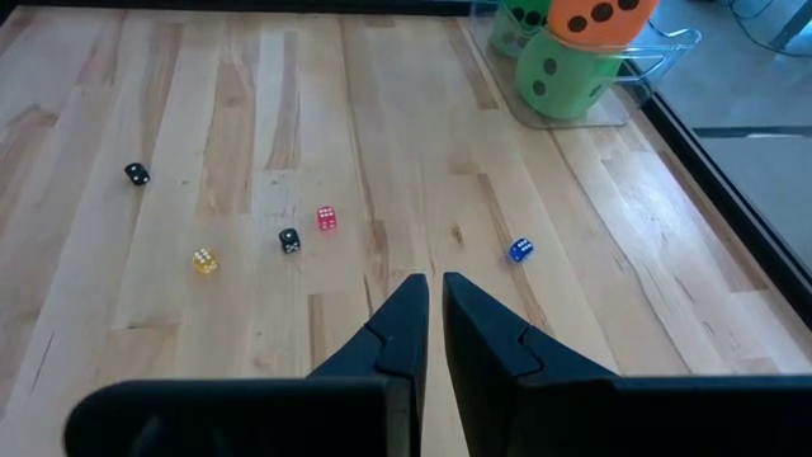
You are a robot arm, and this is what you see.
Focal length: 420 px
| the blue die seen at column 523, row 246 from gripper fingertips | 9.8 inches |
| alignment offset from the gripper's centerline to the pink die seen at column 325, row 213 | left 3.0 inches and down 2.2 inches |
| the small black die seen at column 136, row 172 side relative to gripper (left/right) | left |
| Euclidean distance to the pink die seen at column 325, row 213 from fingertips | 9.8 inches |
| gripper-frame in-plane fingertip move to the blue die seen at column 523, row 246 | right 3.4 inches and down 3.1 inches |
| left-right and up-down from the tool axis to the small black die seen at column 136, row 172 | left 9.2 inches and down 0.8 inches |
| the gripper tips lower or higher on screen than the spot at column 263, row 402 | higher |
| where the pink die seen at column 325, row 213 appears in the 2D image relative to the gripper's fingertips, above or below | above |
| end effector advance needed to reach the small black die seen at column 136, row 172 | 9.4 inches |
